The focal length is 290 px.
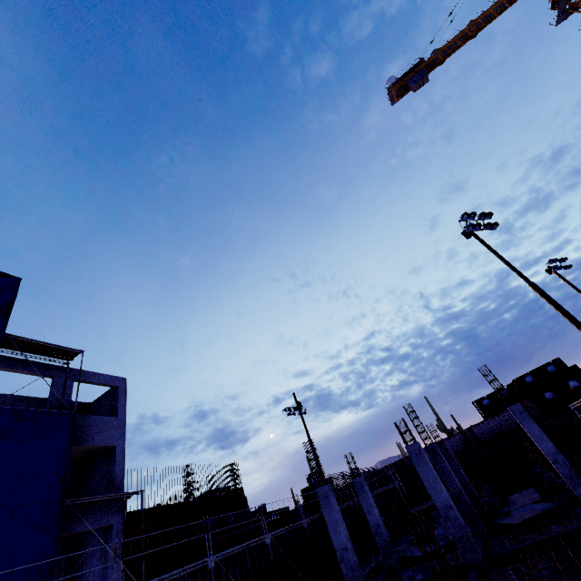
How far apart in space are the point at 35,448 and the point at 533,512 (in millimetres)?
23401

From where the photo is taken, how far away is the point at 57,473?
44.4 ft

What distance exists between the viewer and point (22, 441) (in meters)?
13.2

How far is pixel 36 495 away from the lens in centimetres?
1255

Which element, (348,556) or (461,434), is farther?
(461,434)

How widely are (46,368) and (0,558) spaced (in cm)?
932

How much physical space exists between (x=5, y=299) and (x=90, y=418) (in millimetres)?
8253

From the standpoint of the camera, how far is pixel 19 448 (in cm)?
1298

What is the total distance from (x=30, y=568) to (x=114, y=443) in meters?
7.03

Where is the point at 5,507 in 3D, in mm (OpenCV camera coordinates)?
(-11404, 8676, 11641)

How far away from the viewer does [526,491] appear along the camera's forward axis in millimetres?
18844

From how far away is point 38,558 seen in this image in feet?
37.9

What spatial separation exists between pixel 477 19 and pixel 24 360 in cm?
6816

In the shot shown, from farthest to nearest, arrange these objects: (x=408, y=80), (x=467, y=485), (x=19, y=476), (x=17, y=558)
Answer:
(x=408, y=80) > (x=467, y=485) > (x=19, y=476) > (x=17, y=558)

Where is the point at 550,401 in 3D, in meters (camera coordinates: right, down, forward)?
(31.08, 13.29, 34.72)

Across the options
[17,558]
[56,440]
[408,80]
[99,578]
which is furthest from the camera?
[408,80]

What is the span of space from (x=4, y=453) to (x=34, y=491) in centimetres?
209

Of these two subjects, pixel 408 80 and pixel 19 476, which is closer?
pixel 19 476

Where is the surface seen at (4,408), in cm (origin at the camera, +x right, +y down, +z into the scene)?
(-1313, 543, 1331)

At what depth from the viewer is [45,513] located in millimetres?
12461

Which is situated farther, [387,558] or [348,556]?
[387,558]

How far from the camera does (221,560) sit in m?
14.1

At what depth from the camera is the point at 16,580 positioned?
1080cm
